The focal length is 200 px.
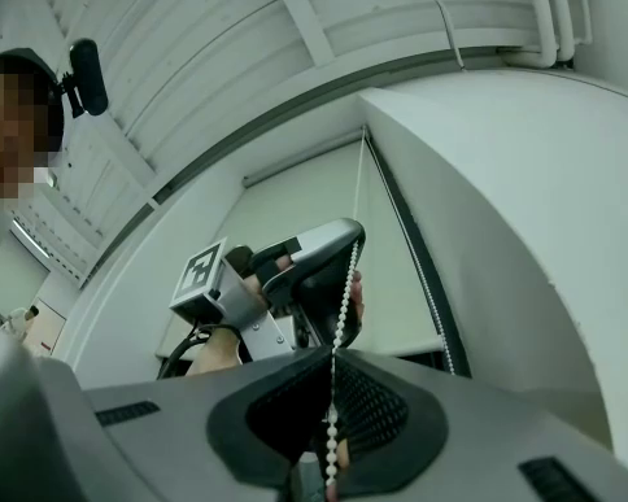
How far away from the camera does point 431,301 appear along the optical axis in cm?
28.0

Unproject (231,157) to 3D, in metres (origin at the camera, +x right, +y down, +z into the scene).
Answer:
(-0.486, -0.538, 1.042)

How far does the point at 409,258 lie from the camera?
0.350 metres

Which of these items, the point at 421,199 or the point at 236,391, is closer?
the point at 236,391

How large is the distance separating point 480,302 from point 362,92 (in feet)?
3.245

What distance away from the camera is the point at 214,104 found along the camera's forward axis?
106.1cm

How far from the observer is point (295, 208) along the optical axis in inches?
26.39

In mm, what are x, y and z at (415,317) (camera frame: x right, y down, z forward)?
(159, 106, 277)

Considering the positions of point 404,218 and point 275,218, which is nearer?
point 404,218

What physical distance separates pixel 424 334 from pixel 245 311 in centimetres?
25.6

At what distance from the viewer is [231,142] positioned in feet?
4.106

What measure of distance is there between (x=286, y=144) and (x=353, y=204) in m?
0.670

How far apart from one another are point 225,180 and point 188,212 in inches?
12.07

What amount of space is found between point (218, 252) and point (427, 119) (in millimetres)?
333

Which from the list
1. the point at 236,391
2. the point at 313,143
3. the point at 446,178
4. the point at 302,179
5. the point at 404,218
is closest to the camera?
the point at 236,391

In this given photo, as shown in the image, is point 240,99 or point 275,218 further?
point 240,99

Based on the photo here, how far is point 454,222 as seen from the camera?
181 mm

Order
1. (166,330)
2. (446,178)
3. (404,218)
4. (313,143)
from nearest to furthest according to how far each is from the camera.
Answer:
(446,178) < (404,218) < (166,330) < (313,143)

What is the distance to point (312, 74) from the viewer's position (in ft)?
2.582

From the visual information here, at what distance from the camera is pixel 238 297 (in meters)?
0.140

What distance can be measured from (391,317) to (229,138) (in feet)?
4.902

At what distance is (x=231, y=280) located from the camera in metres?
0.147

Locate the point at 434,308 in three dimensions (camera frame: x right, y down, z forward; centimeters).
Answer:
(18.9, 9.2, 27.2)
